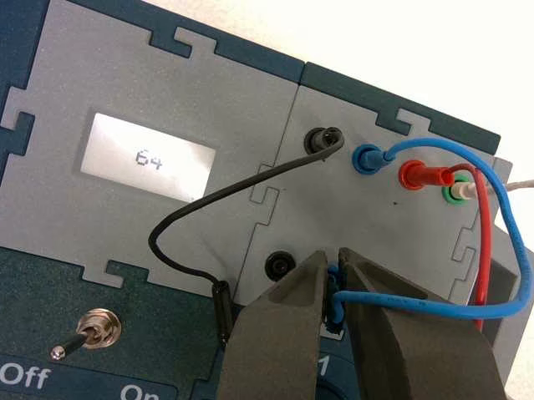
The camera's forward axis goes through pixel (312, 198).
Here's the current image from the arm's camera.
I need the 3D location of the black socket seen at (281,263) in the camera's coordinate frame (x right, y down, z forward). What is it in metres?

-0.014, 0.029, 0.158

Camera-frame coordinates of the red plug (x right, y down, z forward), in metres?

0.046, -0.010, 0.154

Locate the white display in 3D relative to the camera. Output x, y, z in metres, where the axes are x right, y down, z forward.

-0.073, -0.017, 0.147

